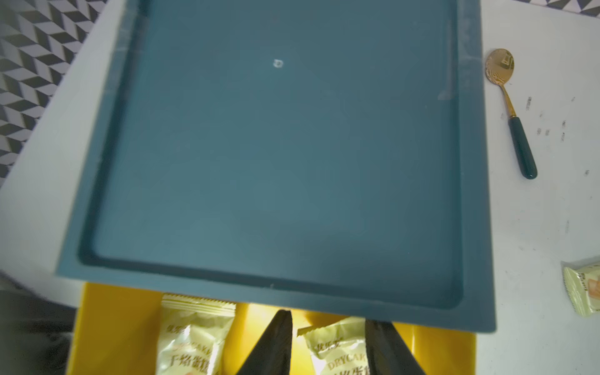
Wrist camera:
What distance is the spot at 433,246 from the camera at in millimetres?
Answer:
Around 83 millimetres.
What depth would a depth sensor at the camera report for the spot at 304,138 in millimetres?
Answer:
Depth: 97 millimetres.
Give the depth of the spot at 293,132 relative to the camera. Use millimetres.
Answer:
About 98 millimetres.
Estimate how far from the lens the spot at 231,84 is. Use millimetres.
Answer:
Roughly 104 millimetres from the viewpoint.
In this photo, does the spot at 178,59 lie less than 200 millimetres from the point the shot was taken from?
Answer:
Yes
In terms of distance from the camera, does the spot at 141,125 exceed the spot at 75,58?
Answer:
No
